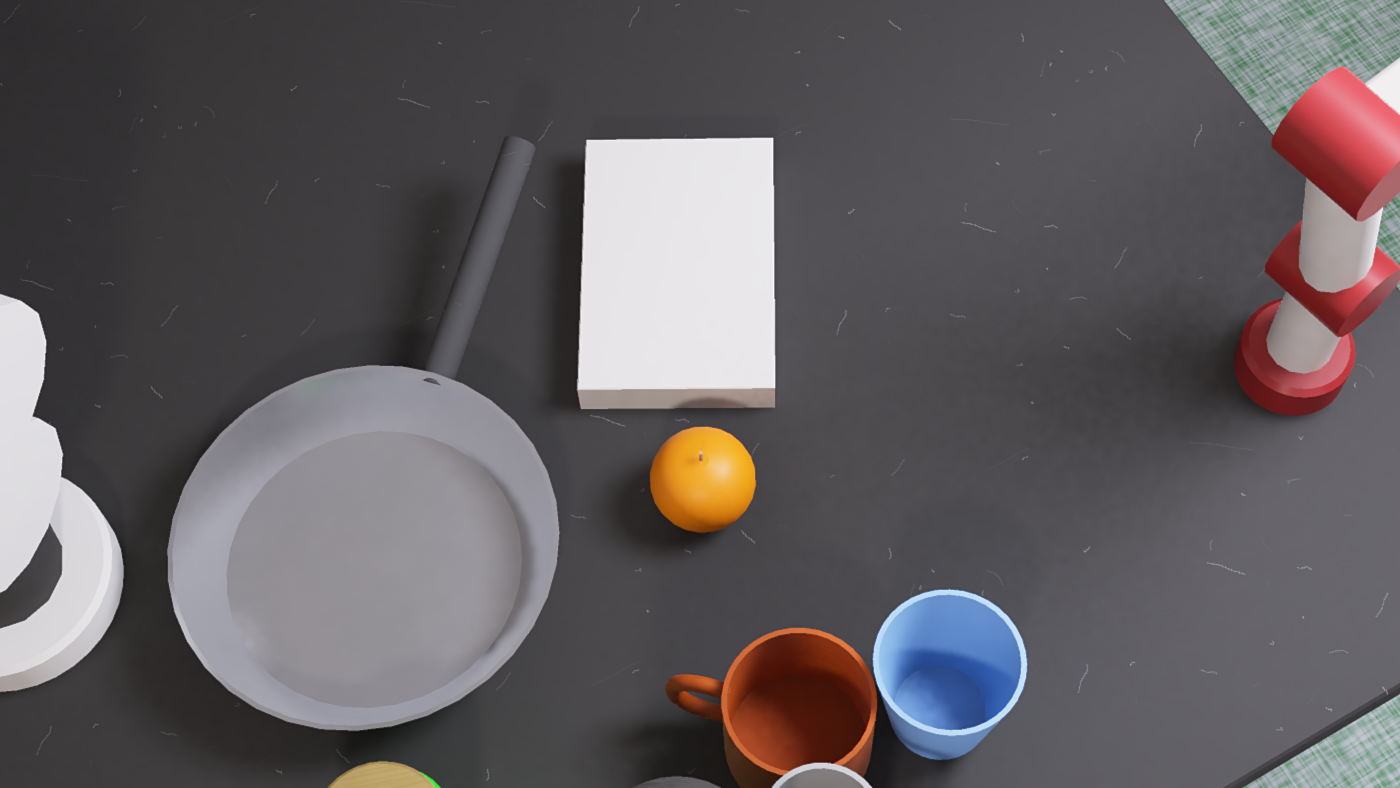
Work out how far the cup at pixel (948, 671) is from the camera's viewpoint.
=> About 1.4 m
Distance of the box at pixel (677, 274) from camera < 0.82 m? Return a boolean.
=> False
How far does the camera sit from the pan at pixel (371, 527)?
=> About 1.4 m
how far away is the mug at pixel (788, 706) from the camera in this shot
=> About 1.3 m
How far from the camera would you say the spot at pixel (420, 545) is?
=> About 1.4 m
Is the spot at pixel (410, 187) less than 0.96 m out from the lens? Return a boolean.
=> False
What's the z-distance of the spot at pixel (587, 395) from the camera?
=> About 1.4 m
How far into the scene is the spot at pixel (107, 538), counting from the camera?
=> About 1.4 m
